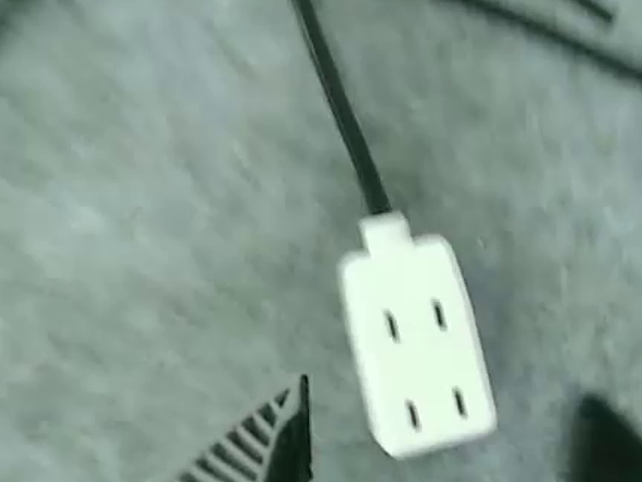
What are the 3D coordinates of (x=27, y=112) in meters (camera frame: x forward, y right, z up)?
(0.168, -0.069, 0.030)

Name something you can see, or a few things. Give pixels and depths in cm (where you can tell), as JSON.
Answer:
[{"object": "white outlet socket", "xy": [412, 353], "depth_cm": 14.7}, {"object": "black cord", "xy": [327, 79]}]

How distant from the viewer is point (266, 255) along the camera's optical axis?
0.168 metres

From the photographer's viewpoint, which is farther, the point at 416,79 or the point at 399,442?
the point at 416,79

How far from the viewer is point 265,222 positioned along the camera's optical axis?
6.62 inches

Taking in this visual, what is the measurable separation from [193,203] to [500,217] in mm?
77

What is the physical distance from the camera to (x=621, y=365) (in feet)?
0.558

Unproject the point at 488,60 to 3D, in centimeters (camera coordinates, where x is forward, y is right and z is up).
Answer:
(17.2, 4.3, 4.6)

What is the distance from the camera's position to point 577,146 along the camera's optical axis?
171 mm

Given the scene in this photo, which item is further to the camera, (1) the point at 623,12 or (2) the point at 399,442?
(1) the point at 623,12

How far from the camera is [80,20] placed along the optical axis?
0.556 ft

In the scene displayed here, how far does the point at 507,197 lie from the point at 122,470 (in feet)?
0.379

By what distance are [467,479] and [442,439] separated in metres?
0.026

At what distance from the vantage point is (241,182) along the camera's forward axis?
169mm

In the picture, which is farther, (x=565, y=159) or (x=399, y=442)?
(x=565, y=159)

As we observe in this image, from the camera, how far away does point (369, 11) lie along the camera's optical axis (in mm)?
172

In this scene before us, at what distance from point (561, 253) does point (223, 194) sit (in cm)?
8.7

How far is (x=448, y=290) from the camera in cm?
14.8
